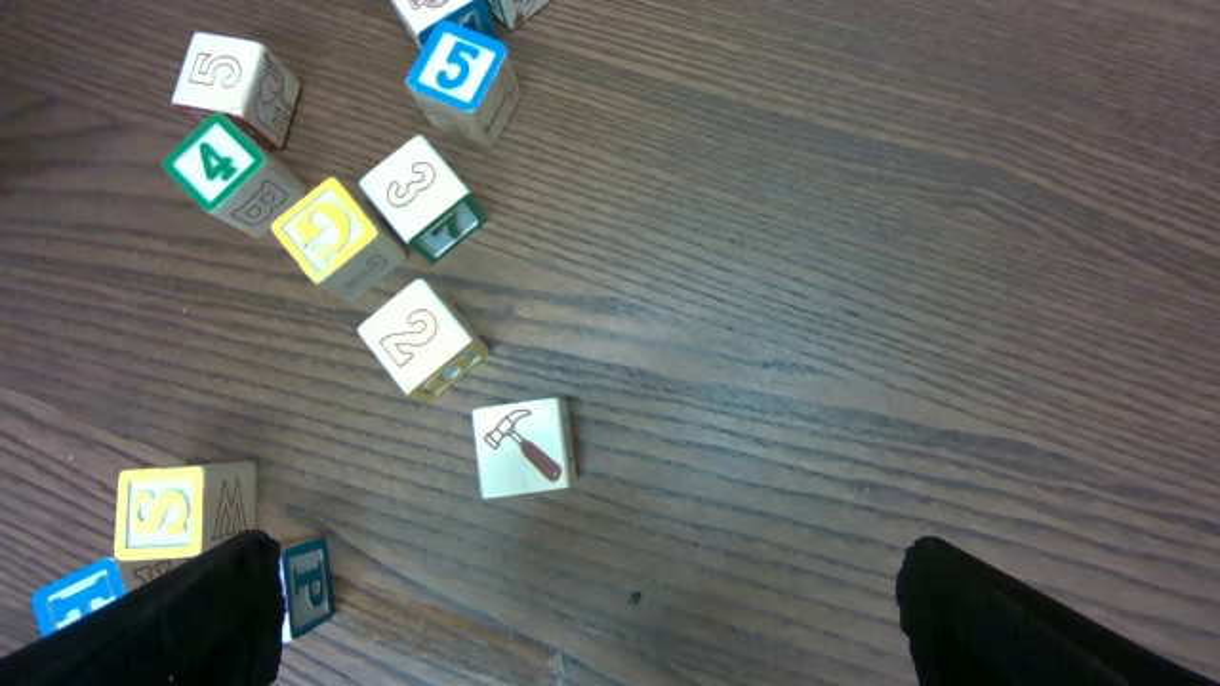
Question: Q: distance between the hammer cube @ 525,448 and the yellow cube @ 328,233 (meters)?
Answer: 0.105 m

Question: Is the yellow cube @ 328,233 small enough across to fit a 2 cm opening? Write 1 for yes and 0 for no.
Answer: 0

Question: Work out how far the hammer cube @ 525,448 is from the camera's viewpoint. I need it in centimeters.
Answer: 20.7 cm

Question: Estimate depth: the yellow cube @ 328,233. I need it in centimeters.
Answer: 22.2 cm

